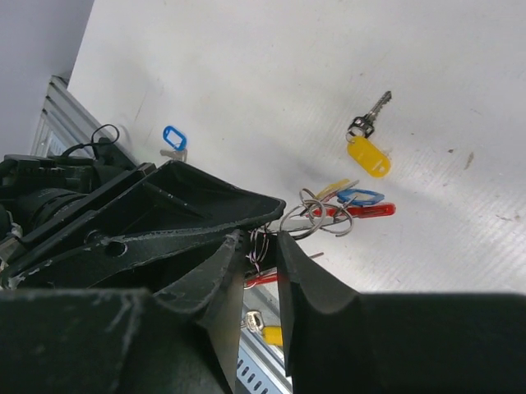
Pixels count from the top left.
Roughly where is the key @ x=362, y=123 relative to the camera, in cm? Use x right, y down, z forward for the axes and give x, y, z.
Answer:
(9.6, -7.4, 31.1)
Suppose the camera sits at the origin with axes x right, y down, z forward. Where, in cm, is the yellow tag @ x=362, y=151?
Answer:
(9.5, -4.6, 30.9)
